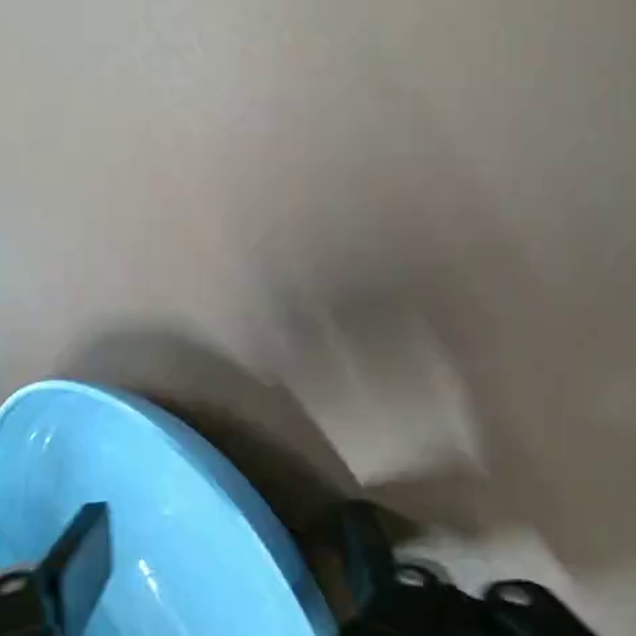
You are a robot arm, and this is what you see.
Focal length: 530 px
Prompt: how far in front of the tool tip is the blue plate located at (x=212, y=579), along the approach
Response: 2.3 centimeters

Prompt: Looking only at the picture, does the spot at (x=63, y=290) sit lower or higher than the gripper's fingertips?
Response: higher

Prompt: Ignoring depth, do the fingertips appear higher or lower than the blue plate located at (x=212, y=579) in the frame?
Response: higher

